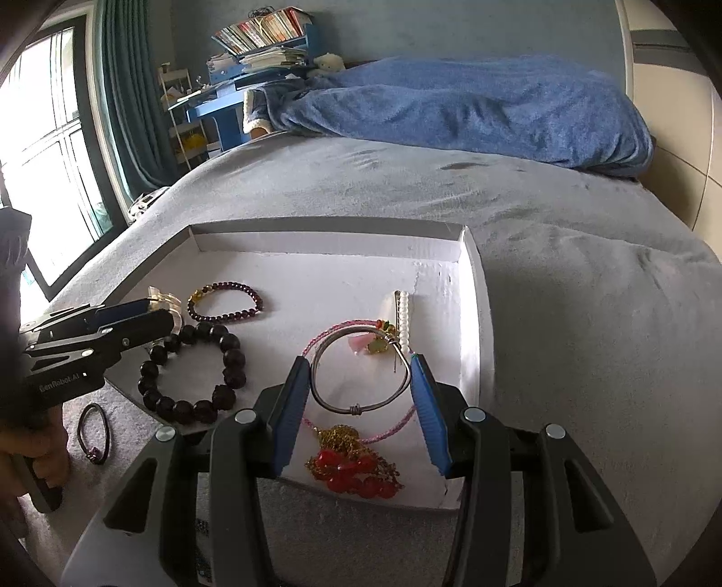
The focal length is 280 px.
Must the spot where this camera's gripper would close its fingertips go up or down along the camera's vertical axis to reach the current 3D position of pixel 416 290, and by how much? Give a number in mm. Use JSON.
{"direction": "up", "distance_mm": 41}

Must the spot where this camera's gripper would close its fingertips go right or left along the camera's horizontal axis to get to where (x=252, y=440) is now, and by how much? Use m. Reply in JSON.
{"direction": "left", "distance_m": 0.032}

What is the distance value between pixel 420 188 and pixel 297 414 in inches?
14.12

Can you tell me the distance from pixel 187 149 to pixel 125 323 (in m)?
2.156

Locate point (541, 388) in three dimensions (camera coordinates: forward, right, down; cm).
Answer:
(12.9, 10.7, 5.3)

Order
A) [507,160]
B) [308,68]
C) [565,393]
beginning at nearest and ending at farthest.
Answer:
[565,393] → [507,160] → [308,68]

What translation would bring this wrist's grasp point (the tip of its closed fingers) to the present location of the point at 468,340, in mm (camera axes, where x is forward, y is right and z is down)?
(19, 62, -12)

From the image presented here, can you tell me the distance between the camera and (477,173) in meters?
0.424

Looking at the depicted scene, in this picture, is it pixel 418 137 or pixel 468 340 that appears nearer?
pixel 468 340

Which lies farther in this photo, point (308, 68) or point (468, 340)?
point (308, 68)

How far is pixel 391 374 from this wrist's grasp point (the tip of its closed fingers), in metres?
0.027

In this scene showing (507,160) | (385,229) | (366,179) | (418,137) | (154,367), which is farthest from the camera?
(418,137)

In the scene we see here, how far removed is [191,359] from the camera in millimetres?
168

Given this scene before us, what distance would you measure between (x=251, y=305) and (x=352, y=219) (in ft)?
0.348

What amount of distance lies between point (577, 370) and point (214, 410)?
21.9 centimetres

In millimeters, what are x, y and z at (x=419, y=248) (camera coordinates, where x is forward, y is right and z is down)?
(217, 50, -38)

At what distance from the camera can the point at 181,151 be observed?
5.082ft

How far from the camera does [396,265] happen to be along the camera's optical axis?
0.724 feet

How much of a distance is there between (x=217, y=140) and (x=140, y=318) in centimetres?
211.9

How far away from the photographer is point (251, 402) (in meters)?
0.141

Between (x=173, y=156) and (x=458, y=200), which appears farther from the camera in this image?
(x=173, y=156)

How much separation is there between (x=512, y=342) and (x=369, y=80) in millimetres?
1120

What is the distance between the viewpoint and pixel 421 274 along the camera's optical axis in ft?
0.687

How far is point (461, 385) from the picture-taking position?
0.137 metres

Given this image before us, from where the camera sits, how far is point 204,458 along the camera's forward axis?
6.4 cm

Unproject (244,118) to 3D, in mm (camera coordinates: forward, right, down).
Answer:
(802, -412, -649)

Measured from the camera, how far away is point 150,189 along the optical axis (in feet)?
4.545
